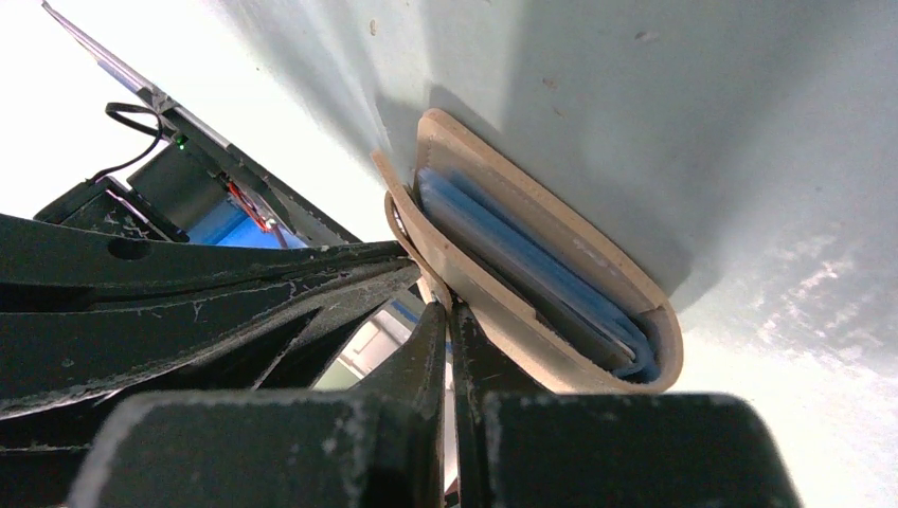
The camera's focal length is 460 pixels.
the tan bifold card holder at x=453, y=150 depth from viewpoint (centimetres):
9.2
